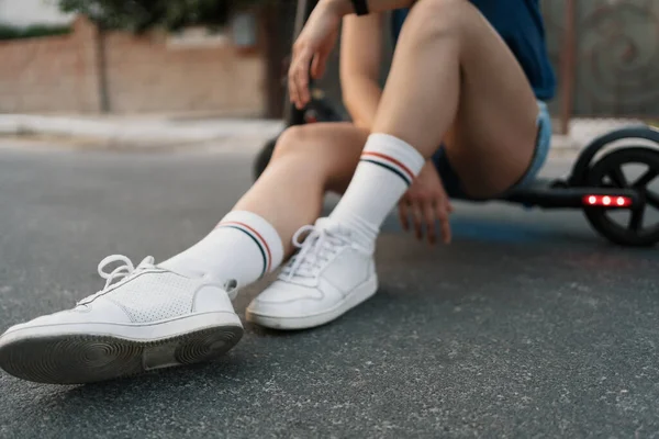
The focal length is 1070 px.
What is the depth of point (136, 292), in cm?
129.3
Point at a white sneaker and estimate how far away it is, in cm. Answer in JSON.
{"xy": [317, 280], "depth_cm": 146.2}
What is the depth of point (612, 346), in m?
1.391
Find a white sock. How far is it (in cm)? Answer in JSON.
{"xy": [233, 250], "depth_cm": 140.8}
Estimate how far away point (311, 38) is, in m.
1.575
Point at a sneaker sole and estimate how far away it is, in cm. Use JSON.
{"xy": [317, 317], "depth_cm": 144.8}
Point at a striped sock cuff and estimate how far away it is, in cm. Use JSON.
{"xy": [257, 236], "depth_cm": 144.3}
